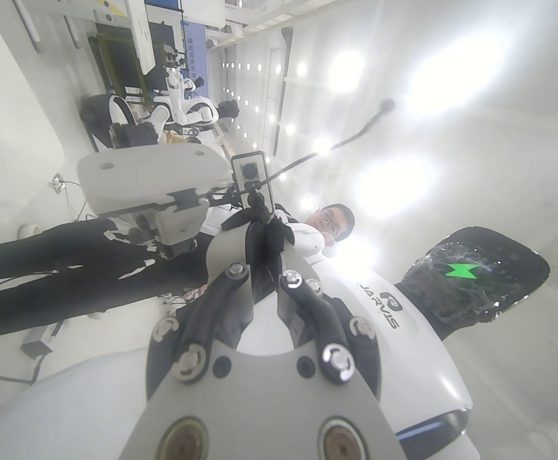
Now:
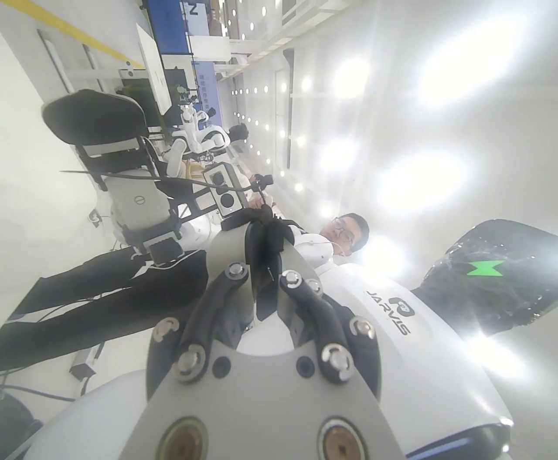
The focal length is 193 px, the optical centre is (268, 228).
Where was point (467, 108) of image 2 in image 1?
[447, 121]
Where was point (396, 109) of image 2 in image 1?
[384, 112]
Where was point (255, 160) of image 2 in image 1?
[241, 142]
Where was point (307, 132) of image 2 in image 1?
[297, 120]
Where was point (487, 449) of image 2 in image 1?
[450, 432]
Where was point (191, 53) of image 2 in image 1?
[180, 10]
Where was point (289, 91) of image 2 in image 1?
[283, 74]
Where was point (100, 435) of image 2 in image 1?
[69, 424]
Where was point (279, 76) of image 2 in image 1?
[275, 56]
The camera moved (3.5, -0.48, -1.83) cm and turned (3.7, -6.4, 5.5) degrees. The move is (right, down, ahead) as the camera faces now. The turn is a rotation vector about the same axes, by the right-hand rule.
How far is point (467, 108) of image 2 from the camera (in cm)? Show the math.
Match in image 1: (447, 121)
Lens distortion: small
Corrected for the turn = (447, 121) rotated by (-3.7, 6.4, -5.5) degrees = (472, 107)
Parallax in x = 472 - 467 = 5 px, too small to triangulate
Depth by eye ≈ 264.6 cm
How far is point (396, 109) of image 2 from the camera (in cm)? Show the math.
Match in image 1: (384, 112)
Lens distortion: small
Corrected for the turn = (384, 112) rotated by (-3.7, 6.4, -5.5) degrees = (398, 109)
Parallax in x = 398 - 396 = 2 px, too small to triangulate
Depth by eye ≈ 333.7 cm
